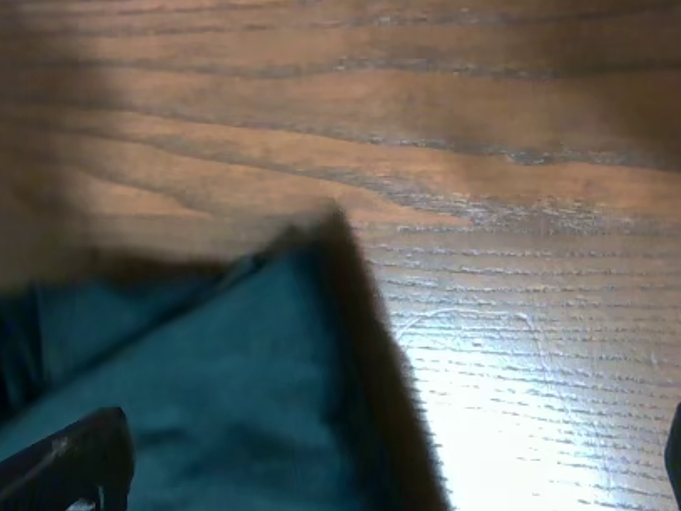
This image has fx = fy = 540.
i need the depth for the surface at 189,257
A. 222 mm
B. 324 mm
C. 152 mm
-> A
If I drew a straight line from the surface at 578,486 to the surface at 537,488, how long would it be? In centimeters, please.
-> 1.3 cm
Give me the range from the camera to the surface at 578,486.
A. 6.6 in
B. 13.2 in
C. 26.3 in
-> A
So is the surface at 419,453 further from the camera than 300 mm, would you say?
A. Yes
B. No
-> B
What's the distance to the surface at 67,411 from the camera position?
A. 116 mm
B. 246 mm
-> B
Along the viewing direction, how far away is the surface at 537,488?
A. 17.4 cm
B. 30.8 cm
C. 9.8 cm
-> A
